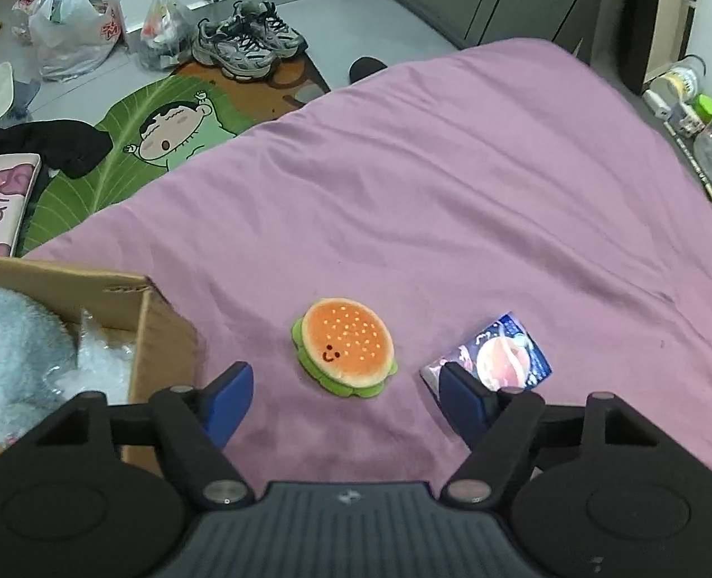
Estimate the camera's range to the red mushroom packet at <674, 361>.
no red mushroom packet visible
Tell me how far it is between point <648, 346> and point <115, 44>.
around 137.4cm
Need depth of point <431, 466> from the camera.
around 23.8cm
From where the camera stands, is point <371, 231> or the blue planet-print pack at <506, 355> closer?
the blue planet-print pack at <506, 355>
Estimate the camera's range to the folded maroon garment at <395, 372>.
no folded maroon garment visible
